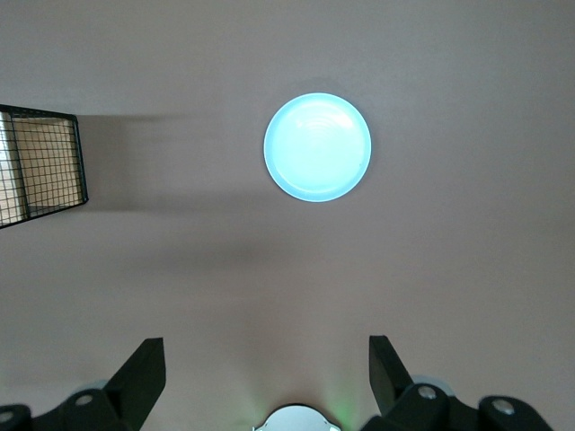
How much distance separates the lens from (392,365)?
121 millimetres

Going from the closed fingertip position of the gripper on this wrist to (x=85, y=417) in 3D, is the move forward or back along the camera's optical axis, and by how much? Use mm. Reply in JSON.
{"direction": "back", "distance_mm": 68}

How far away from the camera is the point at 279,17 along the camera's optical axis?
57.3 cm

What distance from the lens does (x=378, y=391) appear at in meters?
0.131

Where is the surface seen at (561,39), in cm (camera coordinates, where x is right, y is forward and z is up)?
(45.0, 57.3, 29.5)

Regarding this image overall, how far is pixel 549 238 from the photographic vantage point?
2.121 feet

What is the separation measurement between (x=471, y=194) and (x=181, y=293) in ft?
1.896

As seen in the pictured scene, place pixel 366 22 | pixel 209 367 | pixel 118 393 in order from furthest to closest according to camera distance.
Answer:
pixel 209 367
pixel 366 22
pixel 118 393

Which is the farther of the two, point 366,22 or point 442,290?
point 442,290

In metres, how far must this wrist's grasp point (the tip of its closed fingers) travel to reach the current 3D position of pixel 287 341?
0.571

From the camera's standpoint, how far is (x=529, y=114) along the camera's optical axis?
599 mm

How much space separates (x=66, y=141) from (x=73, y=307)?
332 mm

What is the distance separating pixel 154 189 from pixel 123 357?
0.365 meters

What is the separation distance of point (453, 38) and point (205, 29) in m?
0.415

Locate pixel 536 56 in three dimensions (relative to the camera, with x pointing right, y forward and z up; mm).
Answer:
(415, 579, 271)

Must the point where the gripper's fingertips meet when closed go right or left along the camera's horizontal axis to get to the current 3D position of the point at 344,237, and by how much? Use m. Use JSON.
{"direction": "right", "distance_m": 0.114}

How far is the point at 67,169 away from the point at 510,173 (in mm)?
778

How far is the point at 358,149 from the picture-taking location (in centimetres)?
61.5

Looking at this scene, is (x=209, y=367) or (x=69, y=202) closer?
(x=69, y=202)

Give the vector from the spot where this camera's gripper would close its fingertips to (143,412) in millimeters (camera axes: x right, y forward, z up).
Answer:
(-44, -35, -14)

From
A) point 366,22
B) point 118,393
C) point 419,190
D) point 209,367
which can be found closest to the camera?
point 118,393

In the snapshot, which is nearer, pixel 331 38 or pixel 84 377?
pixel 331 38

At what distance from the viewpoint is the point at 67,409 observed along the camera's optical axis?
0.100 meters

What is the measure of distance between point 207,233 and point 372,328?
37.4 centimetres

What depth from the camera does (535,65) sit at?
1.909 feet

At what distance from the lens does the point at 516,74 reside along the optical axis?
23.06 inches

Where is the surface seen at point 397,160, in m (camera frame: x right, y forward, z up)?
(0.193, 0.621, 0.101)
